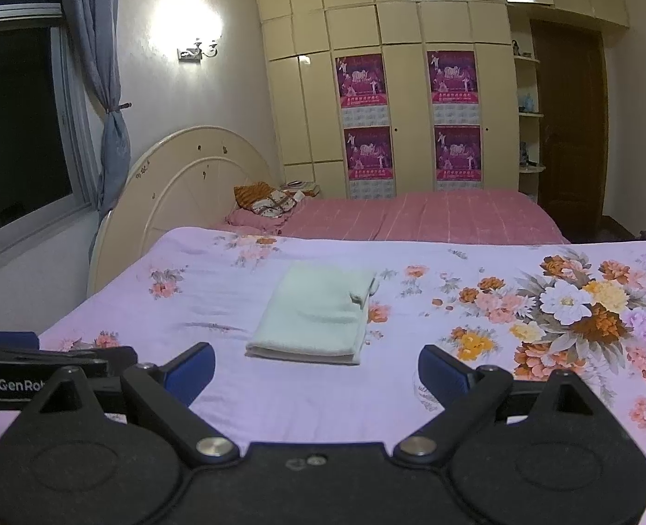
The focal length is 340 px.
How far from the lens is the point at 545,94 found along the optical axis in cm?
252.2

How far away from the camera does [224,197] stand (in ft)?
7.013

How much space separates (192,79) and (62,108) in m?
0.928

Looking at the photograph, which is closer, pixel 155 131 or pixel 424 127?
pixel 155 131

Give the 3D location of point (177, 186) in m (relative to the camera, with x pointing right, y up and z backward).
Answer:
(-0.776, 0.405, -1.699)

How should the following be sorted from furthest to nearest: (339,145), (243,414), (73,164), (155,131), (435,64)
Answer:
(339,145)
(435,64)
(155,131)
(73,164)
(243,414)

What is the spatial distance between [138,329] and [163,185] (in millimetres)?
1158

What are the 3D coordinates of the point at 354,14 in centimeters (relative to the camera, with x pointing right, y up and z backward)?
(25.6, 205.7, -231.5)

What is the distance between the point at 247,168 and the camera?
2.405 metres

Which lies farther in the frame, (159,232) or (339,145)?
(339,145)

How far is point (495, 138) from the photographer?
250.6cm

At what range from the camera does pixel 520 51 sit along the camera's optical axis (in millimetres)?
2361

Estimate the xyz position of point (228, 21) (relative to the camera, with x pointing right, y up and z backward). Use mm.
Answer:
(-707, 1812, -2070)

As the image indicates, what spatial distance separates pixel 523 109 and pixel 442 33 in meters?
1.048

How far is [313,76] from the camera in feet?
8.710

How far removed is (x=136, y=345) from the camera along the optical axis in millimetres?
609

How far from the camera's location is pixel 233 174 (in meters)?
2.232

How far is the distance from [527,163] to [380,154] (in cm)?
145.2

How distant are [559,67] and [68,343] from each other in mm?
3904

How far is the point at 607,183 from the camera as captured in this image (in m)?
2.701

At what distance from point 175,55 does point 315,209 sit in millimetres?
1405

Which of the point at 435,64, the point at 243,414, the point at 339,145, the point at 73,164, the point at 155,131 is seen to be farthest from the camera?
the point at 339,145

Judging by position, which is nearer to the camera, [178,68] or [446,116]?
[178,68]
